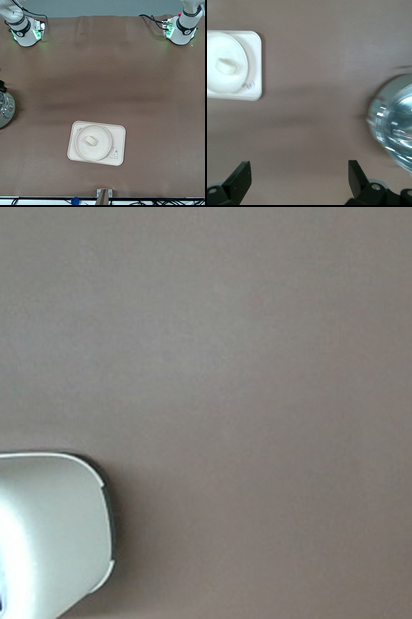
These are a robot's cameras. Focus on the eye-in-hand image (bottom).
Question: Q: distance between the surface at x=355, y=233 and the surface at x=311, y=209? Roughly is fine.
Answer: Approximately 4 centimeters

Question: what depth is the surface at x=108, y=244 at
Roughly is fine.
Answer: Approximately 64 centimeters

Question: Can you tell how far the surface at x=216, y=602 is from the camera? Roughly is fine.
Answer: Approximately 63 centimeters

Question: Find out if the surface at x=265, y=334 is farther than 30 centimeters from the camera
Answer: Yes

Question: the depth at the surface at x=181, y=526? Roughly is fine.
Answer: Approximately 64 centimeters

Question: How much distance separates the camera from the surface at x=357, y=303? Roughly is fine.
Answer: Approximately 59 centimeters

